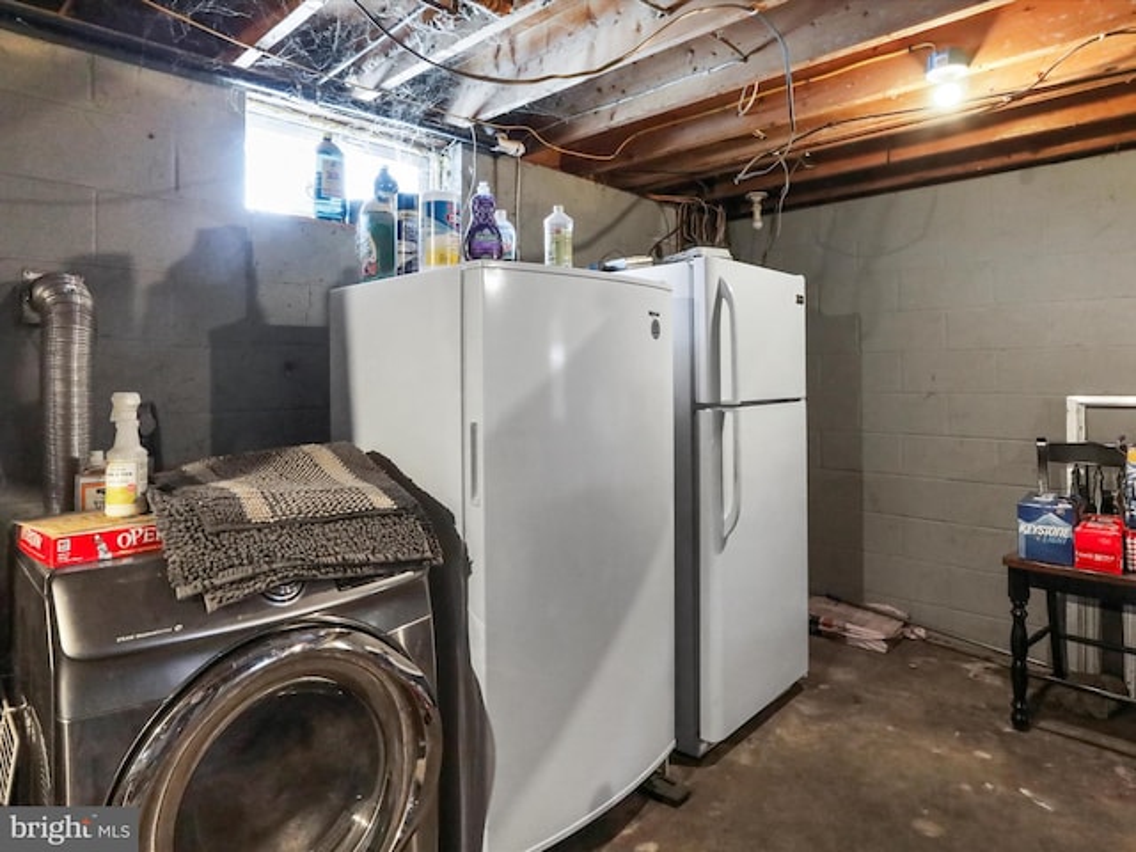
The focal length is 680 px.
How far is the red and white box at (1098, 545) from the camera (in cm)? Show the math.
Edge pixels: (1098, 515), (1098, 573)
Physical size ≈ 20.1 cm
Apparent size = 573 - 515 = 58 px
Depth = focal length * physical size / apparent size = 680 * 20.1 / 58 = 235.7 cm
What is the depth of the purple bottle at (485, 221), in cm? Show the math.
Edge pixels: (481, 181), (486, 259)
Physical size ≈ 21.6 cm
Apparent size = sqrt((486 - 481)^2 + (259 - 181)^2) = 78 px
Depth = focal length * physical size / apparent size = 680 * 21.6 / 78 = 188.3 cm
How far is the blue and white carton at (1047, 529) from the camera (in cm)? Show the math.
Edge pixels: (1048, 492), (1048, 564)
Physical size ≈ 25.5 cm
Apparent size = 564 - 492 = 72 px
Depth = focal length * physical size / apparent size = 680 * 25.5 / 72 = 240.8 cm
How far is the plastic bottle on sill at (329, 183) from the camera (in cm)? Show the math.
Edge pixels: (330, 134), (329, 221)
Physical size ≈ 28.5 cm
Apparent size = sqrt((330 - 329)^2 + (221 - 134)^2) = 87 px
Depth = focal length * physical size / apparent size = 680 * 28.5 / 87 = 222.8 cm
